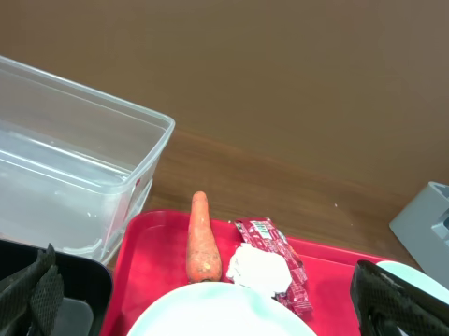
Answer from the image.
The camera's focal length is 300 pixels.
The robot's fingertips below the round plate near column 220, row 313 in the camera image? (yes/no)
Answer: No
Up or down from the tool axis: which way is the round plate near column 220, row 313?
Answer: down
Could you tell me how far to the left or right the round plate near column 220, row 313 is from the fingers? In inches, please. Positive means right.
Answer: +0.5
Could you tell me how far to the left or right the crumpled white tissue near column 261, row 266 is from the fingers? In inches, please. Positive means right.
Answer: +2.1
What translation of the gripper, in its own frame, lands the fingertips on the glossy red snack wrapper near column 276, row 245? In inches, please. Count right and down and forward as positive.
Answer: [+3.2, +6.5, +8.3]
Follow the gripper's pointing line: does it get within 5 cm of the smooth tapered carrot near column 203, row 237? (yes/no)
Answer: No
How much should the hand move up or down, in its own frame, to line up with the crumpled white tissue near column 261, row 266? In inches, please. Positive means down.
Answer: +5.5
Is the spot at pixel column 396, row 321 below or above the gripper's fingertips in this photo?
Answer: Below
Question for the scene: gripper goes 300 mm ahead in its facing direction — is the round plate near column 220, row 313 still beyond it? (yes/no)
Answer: No
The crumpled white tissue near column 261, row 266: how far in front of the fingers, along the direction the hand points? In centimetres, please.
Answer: 15.0
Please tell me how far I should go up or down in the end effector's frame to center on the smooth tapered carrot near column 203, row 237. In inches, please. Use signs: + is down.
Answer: +5.1
